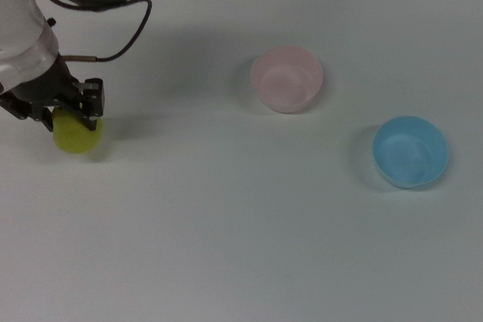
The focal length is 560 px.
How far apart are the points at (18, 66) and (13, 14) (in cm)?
7.3
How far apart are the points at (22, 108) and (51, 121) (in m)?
0.050
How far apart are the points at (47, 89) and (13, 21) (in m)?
0.128
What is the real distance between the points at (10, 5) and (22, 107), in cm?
25.2
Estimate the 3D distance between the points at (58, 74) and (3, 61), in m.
0.085
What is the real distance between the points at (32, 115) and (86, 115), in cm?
7.1
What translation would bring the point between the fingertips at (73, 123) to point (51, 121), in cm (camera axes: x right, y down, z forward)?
-2.6, -0.3, -1.1
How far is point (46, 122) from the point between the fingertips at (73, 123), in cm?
3.8
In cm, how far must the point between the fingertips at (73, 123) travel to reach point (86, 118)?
4.9
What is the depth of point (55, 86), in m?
0.696
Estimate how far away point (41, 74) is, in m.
0.654
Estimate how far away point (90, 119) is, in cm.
80.8
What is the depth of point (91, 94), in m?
0.739
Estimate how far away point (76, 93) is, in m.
0.737
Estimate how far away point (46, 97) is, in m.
0.698
